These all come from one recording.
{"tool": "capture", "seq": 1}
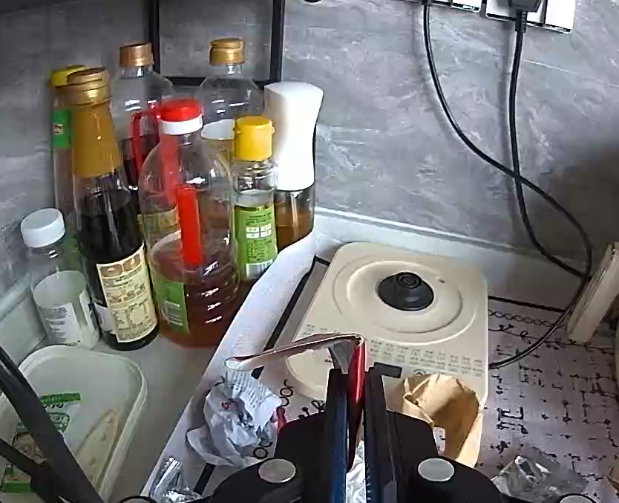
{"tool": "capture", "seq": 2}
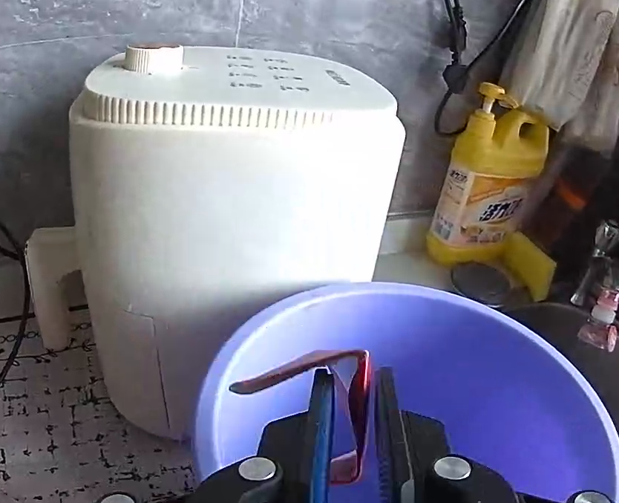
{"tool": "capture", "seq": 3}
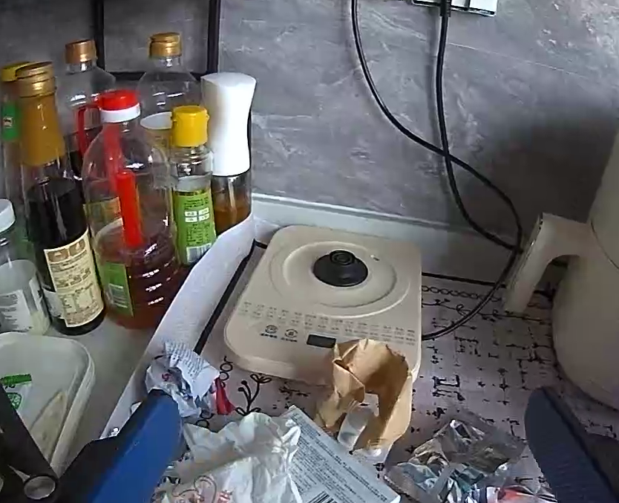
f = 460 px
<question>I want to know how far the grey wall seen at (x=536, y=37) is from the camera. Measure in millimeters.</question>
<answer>Approximately 398 mm.</answer>
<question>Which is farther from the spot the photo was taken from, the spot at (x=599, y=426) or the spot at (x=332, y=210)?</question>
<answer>The spot at (x=332, y=210) lies farther out.</answer>
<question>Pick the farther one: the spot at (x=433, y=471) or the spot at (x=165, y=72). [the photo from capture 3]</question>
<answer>The spot at (x=165, y=72) sits farther back.</answer>
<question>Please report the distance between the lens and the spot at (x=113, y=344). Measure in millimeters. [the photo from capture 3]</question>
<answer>About 403 mm from the camera.</answer>
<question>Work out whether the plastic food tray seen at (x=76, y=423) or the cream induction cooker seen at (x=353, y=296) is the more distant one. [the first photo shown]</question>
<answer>The cream induction cooker sits farther back.</answer>
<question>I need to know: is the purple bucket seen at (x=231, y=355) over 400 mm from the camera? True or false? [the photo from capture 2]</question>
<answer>false</answer>
